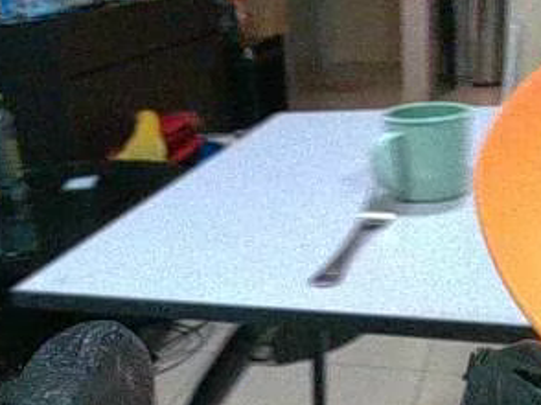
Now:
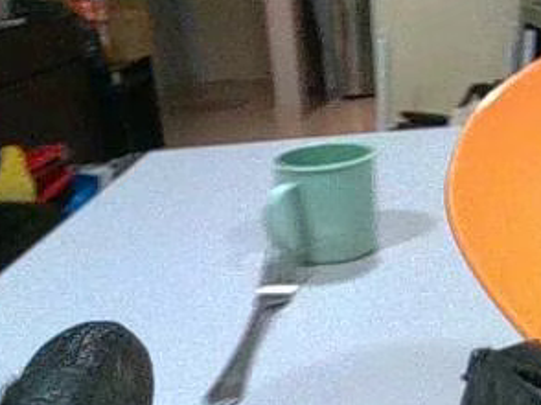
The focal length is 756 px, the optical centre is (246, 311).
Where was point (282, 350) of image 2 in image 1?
[370, 261]
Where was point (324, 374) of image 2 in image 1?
[401, 278]
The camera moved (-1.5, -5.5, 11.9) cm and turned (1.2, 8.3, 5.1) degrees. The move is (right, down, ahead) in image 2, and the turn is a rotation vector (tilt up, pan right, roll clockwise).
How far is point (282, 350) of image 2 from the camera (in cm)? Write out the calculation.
Same point in image 1: (370, 261)
Lens distortion: small
Corrected for the turn = (370, 261) rotated by (-1.2, -8.3, -5.1) degrees = (255, 272)
Disparity in y = 272 - 350 = -78 px
Pixels from centre = 272 - 311 = -39 px
Depth = (focal length * move down - pixels from centre * move ahead) / disparity = (756 * (-5.5) - (-39) * 11.9) / (-78) = (-4158 - (-464.1)) / (-78) = -3693.9 / (-78) = 47.4 cm
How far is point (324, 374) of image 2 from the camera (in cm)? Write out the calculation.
Same point in image 1: (401, 278)
Lens distortion: small
Corrected for the turn = (401, 278) rotated by (-1.2, -8.3, -5.1) degrees = (287, 286)
Disparity in y = 286 - 374 = -88 px
Pixels from centre = 286 - 311 = -25 px
Depth = (focal length * move down - pixels from centre * move ahead) / disparity = (756 * (-5.5) - (-25) * 11.9) / (-88) = (-4158 - (-297.5)) / (-88) = -3860.5 / (-88) = 43.9 cm
